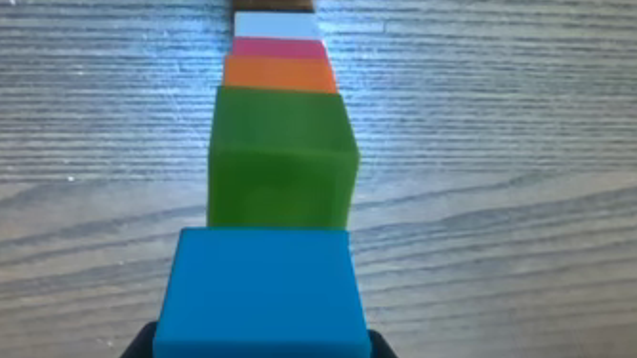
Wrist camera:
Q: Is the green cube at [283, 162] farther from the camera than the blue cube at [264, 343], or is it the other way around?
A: the green cube
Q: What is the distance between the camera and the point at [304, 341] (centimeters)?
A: 7.7 centimeters
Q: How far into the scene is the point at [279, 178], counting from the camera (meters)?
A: 0.116 meters
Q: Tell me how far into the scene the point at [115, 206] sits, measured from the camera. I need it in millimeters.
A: 227 millimeters
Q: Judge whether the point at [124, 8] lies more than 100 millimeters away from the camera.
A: yes
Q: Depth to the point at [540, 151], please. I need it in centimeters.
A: 23.6 centimeters
